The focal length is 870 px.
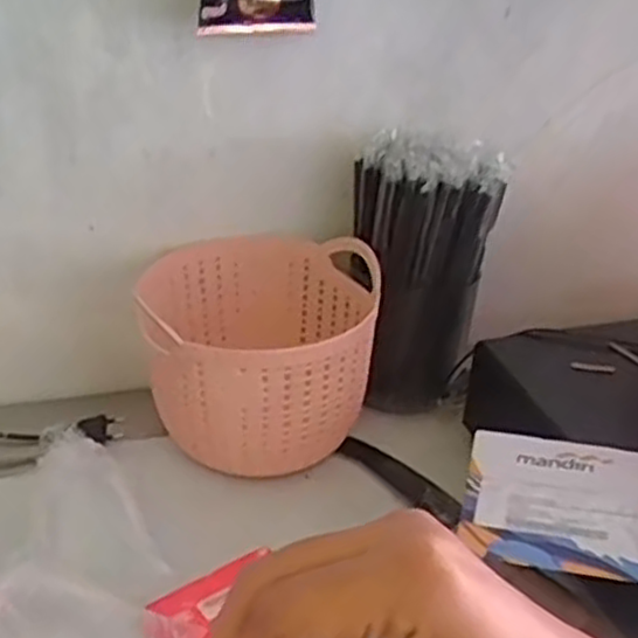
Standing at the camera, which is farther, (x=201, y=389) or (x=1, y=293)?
(x=1, y=293)

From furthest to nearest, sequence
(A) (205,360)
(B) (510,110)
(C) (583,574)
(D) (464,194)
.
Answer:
1. (B) (510,110)
2. (D) (464,194)
3. (A) (205,360)
4. (C) (583,574)

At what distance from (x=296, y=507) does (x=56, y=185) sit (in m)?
0.300

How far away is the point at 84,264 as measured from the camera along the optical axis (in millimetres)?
684

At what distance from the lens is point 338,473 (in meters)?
0.660

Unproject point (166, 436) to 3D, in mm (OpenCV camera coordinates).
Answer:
(-120, 92, 675)

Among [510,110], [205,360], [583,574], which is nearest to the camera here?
[583,574]

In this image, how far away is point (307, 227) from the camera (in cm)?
72.3

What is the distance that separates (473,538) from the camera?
495 mm

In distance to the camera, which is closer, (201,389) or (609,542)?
(609,542)

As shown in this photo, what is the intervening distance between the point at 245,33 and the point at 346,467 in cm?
32.5

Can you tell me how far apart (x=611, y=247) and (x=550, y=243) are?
0.067m

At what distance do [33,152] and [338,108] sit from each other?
0.229 meters

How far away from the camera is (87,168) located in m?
0.659

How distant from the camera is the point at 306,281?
2.410 ft

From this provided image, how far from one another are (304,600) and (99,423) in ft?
1.594

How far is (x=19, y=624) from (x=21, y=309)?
0.269 meters

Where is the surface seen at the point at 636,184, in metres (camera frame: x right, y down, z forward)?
(0.280, -0.119, 0.777)

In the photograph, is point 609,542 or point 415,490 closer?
point 609,542

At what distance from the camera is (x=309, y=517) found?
62.0cm

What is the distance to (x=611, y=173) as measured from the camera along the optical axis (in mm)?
788

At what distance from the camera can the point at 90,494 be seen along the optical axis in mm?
584

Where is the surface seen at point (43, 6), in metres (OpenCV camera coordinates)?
(-0.185, -0.209, 0.594)
